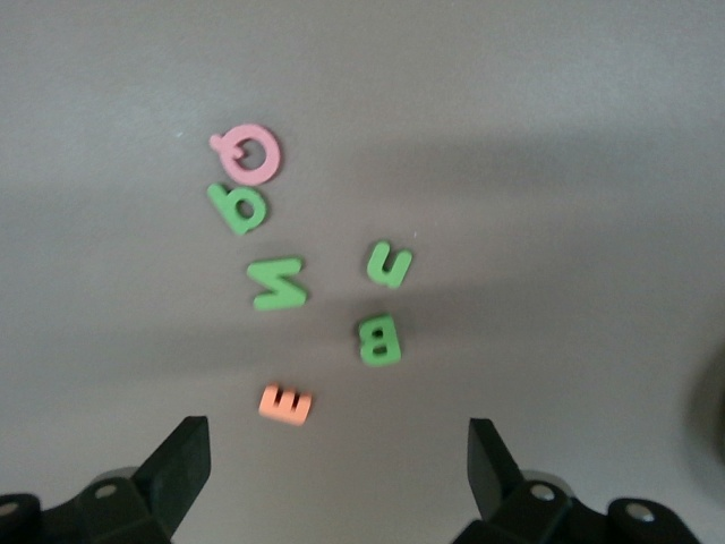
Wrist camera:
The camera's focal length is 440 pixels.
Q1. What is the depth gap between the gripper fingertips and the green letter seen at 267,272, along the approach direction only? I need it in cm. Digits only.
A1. 10.6

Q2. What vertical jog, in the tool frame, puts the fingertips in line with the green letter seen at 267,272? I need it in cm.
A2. up: 5.6

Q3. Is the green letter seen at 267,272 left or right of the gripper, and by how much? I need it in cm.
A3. left: 4.9

